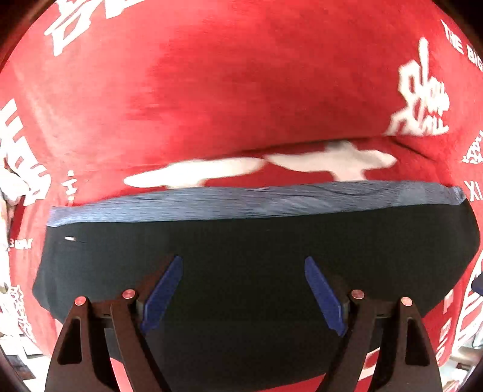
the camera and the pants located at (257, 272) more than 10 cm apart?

Yes

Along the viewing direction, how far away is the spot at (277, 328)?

Around 13.8 cm.

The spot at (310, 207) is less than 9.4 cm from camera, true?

No

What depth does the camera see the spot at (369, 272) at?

Estimated at 14.7 cm.

